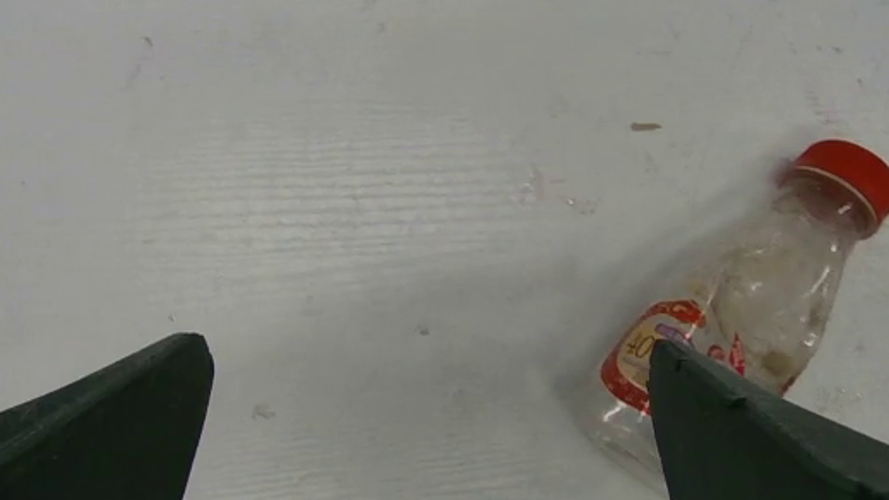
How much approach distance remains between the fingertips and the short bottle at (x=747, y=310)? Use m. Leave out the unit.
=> 0.074
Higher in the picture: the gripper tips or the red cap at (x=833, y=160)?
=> the red cap at (x=833, y=160)
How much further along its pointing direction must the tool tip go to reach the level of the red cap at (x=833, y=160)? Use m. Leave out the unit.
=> 0.129
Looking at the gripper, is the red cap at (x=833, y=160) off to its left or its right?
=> right
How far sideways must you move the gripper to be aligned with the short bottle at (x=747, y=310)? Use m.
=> right 0.108
